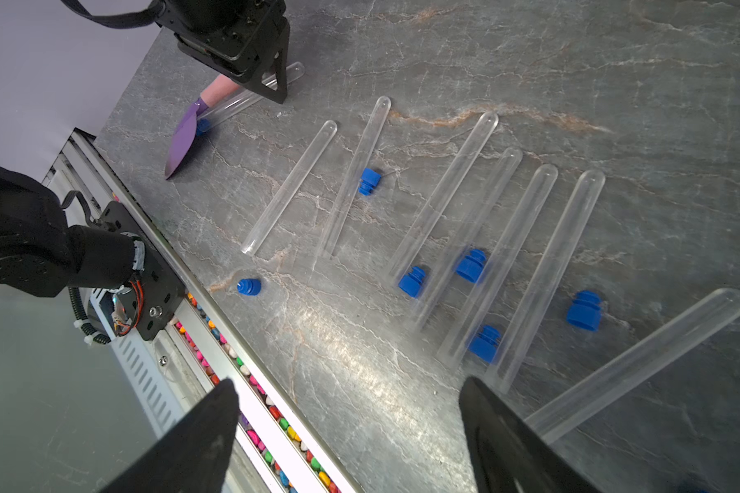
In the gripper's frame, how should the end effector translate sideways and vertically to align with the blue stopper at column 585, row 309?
Right 145 millimeters / down 24 millimeters.
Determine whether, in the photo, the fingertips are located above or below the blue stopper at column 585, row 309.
Below.
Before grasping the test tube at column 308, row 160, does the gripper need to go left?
Yes.
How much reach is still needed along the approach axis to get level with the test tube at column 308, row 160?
221 millimeters.
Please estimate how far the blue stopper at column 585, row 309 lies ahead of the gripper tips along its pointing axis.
73 millimeters.
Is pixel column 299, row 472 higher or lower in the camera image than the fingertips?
Lower.
